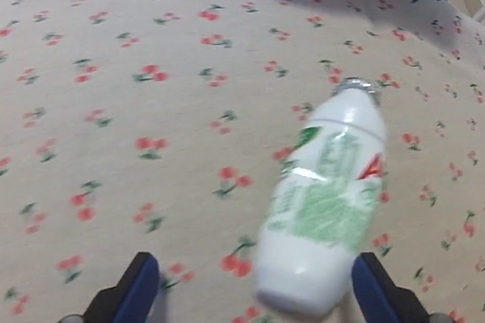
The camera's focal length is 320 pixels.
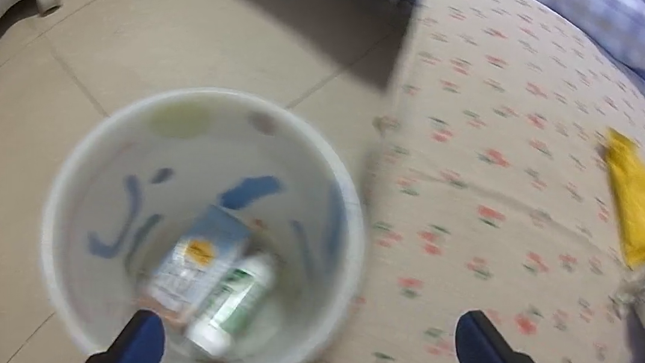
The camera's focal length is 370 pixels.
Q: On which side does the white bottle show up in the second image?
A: Left.
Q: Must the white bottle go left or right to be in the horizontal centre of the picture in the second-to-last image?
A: Left.
